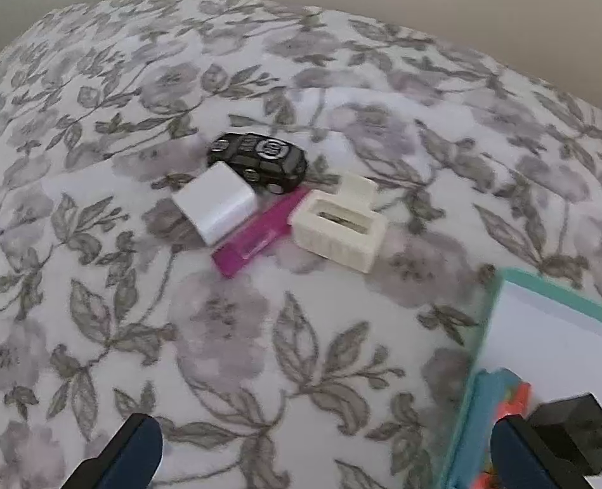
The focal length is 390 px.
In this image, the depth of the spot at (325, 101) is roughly 12 in.
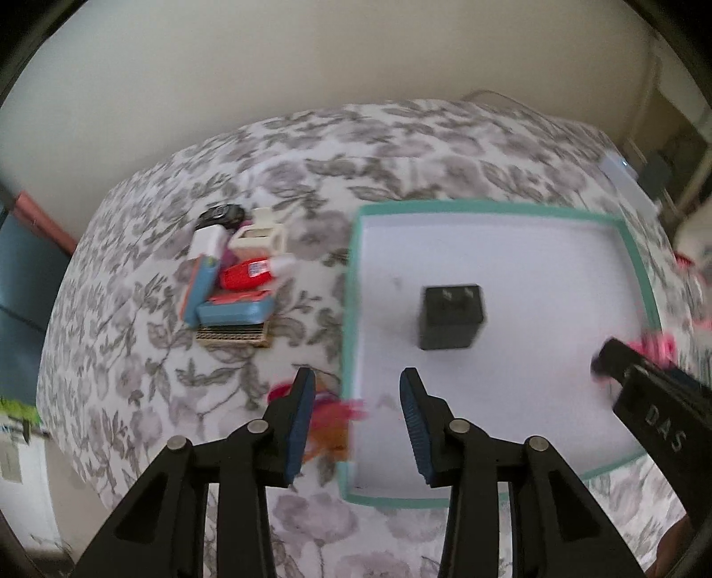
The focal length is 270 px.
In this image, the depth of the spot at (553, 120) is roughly 11 in.
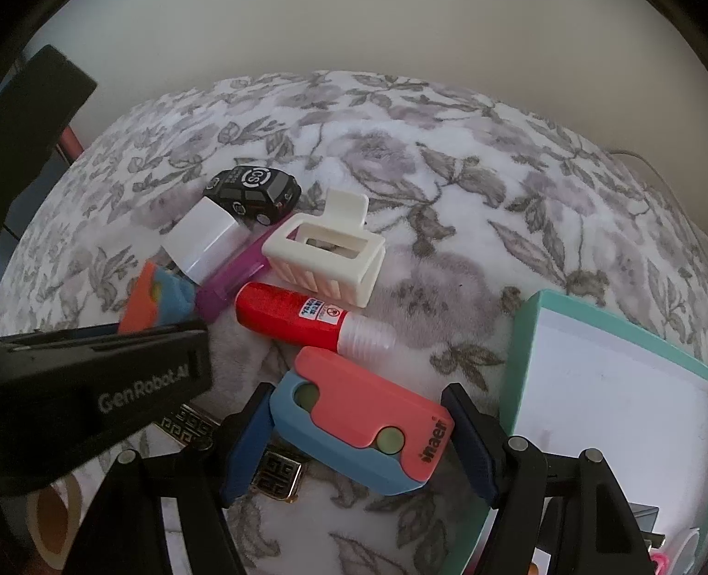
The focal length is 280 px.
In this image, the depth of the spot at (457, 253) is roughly 6 in.
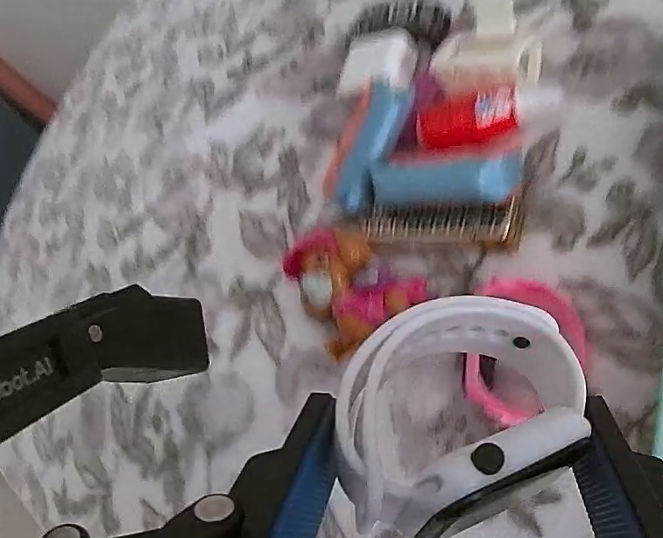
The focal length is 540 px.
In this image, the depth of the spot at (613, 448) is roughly 3 in.
